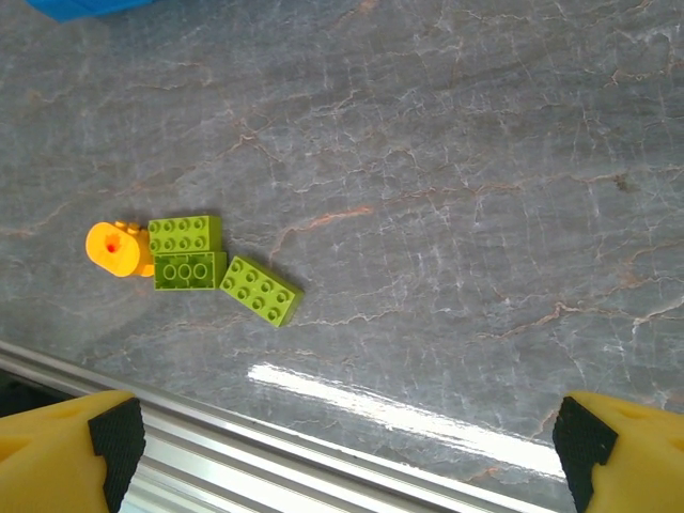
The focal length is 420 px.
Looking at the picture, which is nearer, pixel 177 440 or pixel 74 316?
pixel 177 440

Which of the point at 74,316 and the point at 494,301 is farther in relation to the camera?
the point at 74,316

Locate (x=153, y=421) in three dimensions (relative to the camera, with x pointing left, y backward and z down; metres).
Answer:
(0.184, -0.396, 0.161)

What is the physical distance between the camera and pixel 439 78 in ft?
1.043

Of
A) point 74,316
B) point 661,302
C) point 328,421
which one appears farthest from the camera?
point 74,316

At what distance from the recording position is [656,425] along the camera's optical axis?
0.073m

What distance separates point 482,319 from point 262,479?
0.233m

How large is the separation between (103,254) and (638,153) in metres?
0.432

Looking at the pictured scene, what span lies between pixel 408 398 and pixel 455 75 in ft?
0.814

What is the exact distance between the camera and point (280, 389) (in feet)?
1.159

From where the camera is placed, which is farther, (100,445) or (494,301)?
(494,301)

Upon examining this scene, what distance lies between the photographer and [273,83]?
0.361 meters

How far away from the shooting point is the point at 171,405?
38.9cm

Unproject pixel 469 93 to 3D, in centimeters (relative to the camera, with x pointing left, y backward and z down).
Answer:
(-9.2, -31.1, -11.9)

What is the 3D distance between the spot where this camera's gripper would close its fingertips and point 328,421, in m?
0.267

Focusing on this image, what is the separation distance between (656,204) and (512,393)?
160 millimetres

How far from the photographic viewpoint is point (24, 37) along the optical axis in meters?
0.458

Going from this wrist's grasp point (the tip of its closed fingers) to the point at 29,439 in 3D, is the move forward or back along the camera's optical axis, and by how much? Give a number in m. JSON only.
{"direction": "back", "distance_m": 0.025}

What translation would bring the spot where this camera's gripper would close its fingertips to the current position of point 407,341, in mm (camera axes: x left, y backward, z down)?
(-47, -228, 33)

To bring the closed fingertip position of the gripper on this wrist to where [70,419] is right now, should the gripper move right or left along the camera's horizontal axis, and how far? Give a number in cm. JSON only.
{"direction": "left", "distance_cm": 5.1}

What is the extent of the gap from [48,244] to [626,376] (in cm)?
53.8

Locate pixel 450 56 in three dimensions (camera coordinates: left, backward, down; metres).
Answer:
(-0.079, -0.316, -0.150)

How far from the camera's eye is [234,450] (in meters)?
0.369

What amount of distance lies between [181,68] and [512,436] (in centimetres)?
42.2

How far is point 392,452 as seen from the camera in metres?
0.323

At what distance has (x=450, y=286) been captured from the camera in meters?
0.312

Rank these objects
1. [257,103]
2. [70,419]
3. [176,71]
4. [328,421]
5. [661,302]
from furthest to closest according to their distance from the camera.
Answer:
1. [176,71]
2. [257,103]
3. [328,421]
4. [661,302]
5. [70,419]
